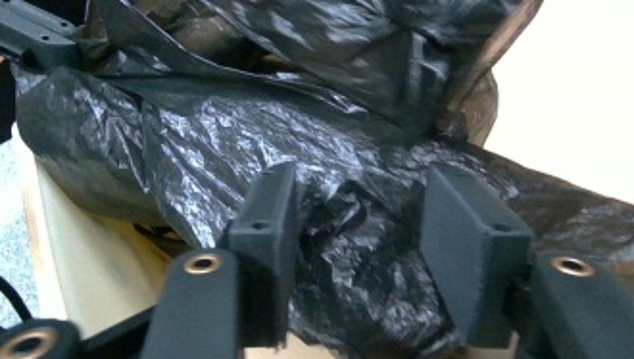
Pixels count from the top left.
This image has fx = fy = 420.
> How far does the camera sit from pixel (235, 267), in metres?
Looks like 0.068 metres.
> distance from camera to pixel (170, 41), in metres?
Somewhere near 0.165 metres.
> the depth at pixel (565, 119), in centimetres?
Estimated at 29.1 centimetres.
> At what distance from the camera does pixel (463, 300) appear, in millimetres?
Somewhere near 80 millimetres.
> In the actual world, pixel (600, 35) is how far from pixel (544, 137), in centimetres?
Straight line: 12.2 centimetres.
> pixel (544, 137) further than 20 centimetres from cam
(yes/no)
Yes
